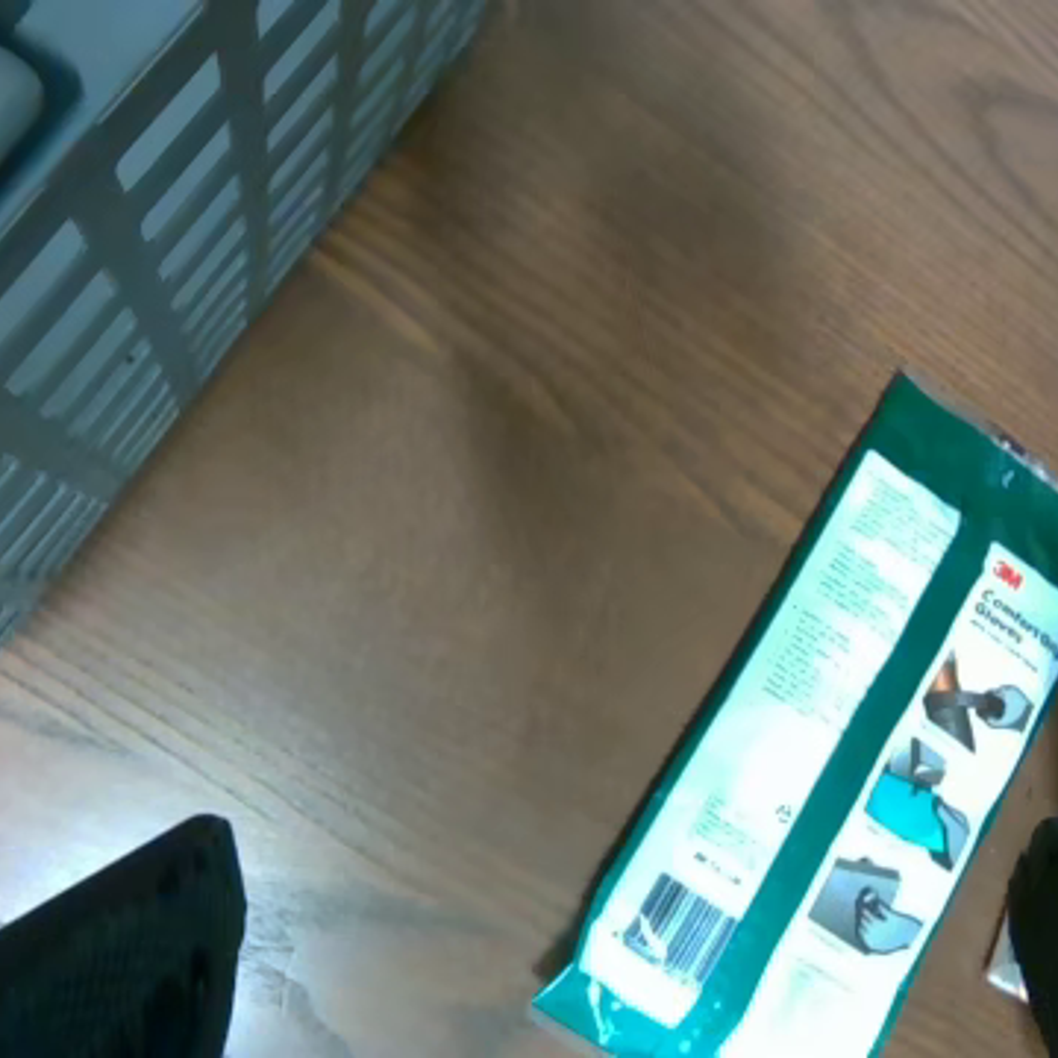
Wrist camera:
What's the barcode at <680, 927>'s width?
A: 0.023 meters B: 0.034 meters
B
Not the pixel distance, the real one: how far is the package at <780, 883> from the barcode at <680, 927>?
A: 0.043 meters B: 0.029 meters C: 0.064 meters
A
